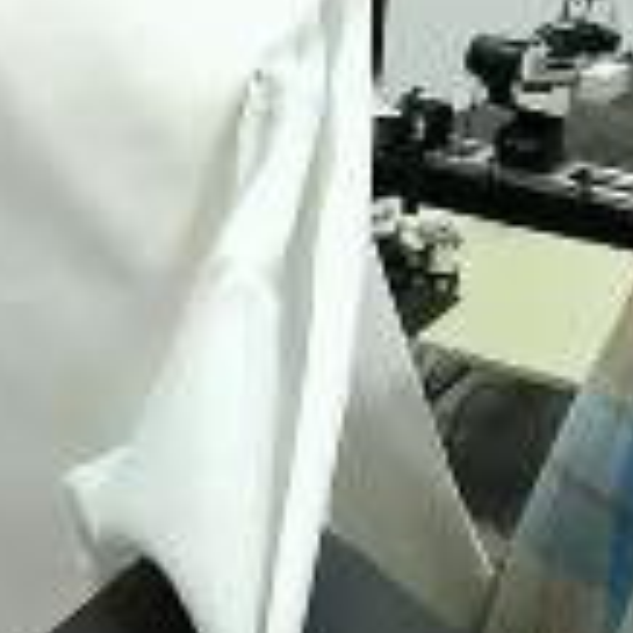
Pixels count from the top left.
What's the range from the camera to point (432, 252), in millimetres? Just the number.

2776

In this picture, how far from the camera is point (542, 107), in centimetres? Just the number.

328.6

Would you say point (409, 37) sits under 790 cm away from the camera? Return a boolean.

True

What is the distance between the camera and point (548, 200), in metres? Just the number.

3.158

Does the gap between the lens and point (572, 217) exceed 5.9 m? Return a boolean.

False

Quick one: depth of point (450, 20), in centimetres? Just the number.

451.0

